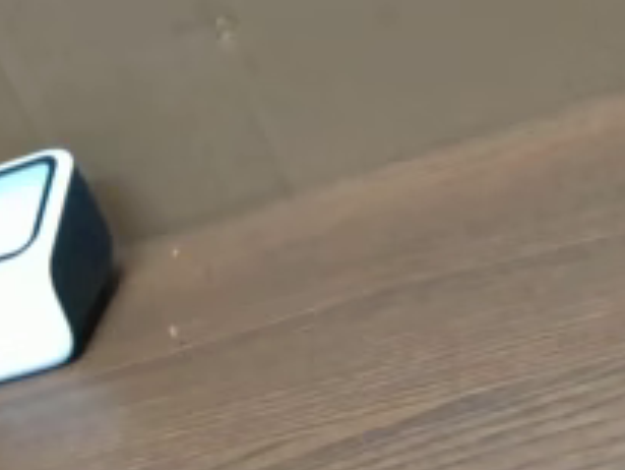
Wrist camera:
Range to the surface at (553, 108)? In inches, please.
24.2 inches

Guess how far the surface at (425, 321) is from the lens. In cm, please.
47.2 centimetres

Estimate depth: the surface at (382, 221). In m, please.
0.578 metres

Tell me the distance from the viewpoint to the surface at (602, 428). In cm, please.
36.4 centimetres

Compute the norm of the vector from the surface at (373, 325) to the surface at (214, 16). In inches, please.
9.4 inches

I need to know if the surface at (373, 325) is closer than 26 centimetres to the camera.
no

